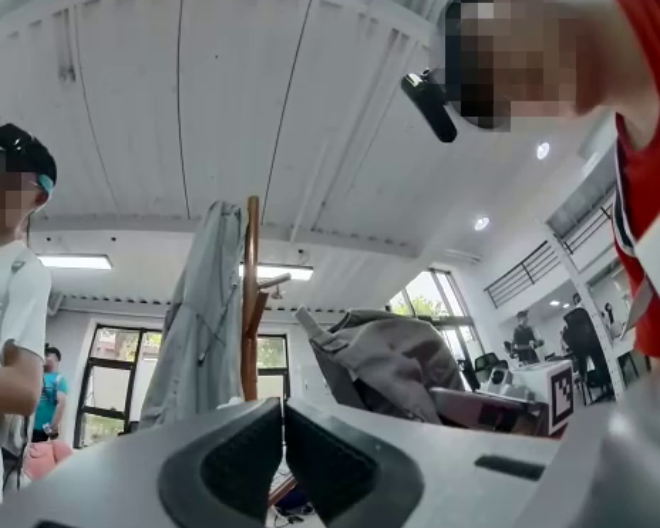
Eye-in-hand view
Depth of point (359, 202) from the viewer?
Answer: 221.7 cm
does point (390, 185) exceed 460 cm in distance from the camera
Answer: no
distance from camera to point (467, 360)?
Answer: 433.0 cm
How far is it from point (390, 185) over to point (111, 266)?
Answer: 304.2 cm
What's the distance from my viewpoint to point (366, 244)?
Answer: 264.2 cm
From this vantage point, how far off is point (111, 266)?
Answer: 159.5 cm
